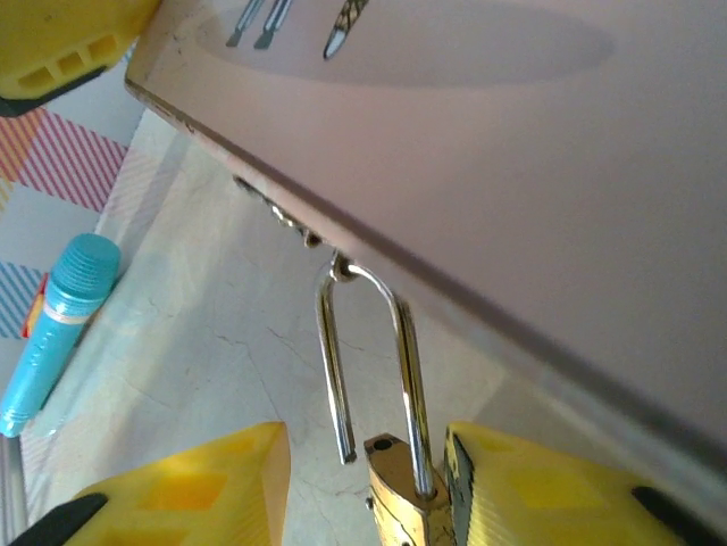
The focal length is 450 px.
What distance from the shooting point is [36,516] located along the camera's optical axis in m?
0.345

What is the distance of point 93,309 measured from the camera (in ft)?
1.203

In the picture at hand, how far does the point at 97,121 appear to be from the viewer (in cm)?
51.8

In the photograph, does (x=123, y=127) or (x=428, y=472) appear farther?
(x=123, y=127)

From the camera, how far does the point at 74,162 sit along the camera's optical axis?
1.685ft

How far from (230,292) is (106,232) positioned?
0.935 feet

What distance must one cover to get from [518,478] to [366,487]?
0.264 ft

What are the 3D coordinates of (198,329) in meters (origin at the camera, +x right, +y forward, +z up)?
(-0.088, 0.245, -0.030)

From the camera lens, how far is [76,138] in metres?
0.510

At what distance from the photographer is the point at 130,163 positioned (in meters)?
0.453

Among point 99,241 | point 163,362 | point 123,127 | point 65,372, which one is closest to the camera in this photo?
point 163,362

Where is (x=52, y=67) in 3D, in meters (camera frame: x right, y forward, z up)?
(-0.097, 0.140, 0.065)

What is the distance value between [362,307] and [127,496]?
106 millimetres

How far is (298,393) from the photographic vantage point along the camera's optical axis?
0.173 metres

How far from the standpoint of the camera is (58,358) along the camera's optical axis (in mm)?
388

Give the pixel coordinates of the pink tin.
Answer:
[511, 171]

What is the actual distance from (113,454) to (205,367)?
11.2 centimetres
